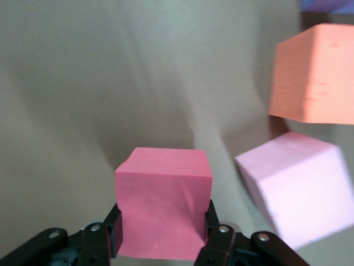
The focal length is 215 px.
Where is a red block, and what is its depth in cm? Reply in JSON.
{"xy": [164, 194], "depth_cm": 13.3}
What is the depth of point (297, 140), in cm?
18.1
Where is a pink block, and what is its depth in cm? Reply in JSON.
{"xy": [298, 188], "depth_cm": 15.1}
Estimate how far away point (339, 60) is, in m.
0.136
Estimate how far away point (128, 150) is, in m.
0.205
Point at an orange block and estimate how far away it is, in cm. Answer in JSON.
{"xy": [315, 72], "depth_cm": 13.7}
